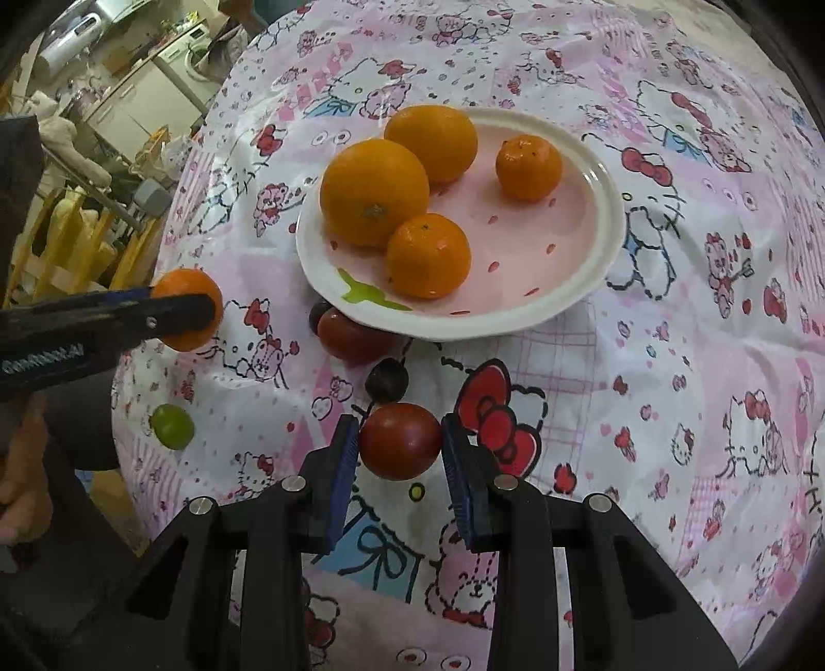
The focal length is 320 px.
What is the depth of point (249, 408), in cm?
17.5
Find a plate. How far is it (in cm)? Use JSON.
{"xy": [540, 257], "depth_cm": 16.0}
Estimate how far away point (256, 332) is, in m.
0.193
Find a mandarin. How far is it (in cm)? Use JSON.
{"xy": [528, 164], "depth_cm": 15.1}
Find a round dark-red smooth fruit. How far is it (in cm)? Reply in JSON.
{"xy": [399, 441], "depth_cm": 10.8}
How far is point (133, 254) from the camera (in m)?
0.973
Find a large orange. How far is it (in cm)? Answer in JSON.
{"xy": [376, 185], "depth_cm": 14.7}
